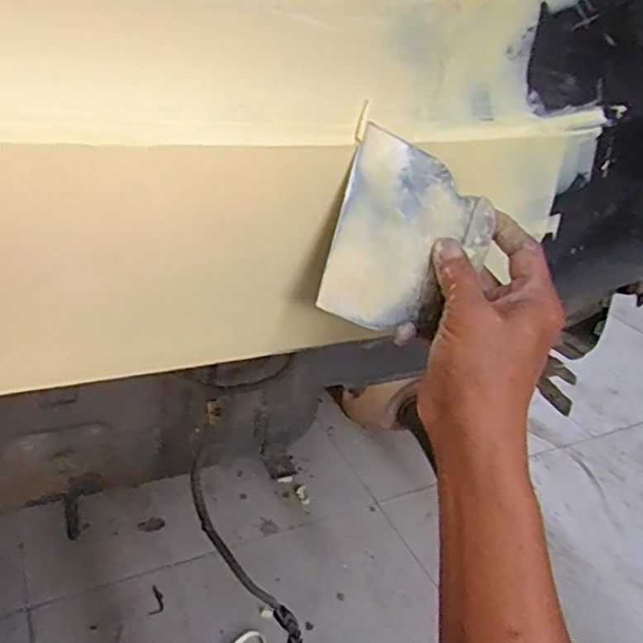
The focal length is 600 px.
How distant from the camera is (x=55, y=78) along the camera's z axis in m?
0.256

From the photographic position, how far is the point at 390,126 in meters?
0.336

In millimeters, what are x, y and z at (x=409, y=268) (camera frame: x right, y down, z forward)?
(50, -30, 344)

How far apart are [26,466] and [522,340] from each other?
464 millimetres

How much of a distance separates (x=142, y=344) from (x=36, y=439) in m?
0.278

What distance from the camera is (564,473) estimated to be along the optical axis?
3.996 feet

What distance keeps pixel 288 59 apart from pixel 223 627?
2.671 ft

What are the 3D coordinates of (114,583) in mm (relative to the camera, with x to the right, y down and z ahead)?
(-313, 396, 913)

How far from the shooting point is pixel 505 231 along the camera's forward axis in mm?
350

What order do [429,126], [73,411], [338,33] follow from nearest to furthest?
[338,33] < [429,126] < [73,411]

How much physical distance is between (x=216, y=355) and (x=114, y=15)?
0.185 metres

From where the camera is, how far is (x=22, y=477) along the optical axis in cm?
55.9

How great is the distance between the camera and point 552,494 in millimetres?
1157

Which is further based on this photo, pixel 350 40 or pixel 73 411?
pixel 73 411

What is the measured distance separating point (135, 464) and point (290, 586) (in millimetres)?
451

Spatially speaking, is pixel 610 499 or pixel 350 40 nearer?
pixel 350 40

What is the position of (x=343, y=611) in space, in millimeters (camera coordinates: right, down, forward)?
(34, 447, 932)

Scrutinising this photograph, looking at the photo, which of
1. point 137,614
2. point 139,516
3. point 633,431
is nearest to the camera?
point 137,614

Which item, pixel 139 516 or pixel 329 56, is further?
pixel 139 516

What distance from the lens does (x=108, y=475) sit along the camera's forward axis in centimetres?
60.2

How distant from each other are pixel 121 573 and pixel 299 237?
0.789 meters

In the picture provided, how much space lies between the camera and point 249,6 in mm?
281

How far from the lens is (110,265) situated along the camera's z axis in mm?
304
